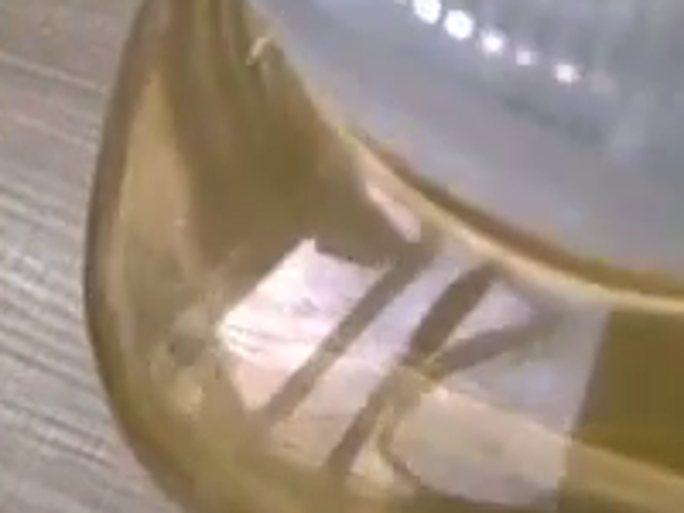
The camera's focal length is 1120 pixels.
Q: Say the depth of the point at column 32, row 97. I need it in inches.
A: Close to 9.9 inches.
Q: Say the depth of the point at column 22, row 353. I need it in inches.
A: Close to 8.7 inches.
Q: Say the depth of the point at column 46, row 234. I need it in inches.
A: Close to 9.3 inches.
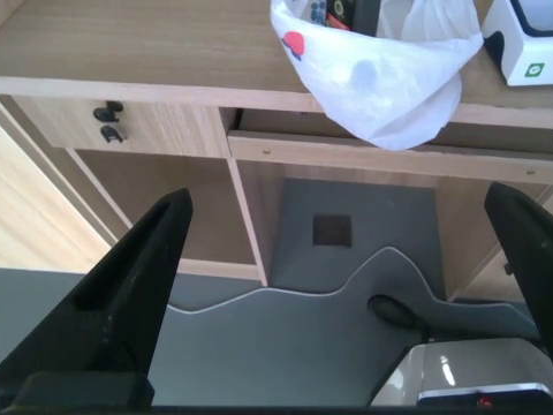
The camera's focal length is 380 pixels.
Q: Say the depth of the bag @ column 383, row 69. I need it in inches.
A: Close to 15.1 inches.
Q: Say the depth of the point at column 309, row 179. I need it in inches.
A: Close to 50.7 inches.
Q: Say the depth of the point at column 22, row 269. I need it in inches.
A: Close to 46.6 inches.
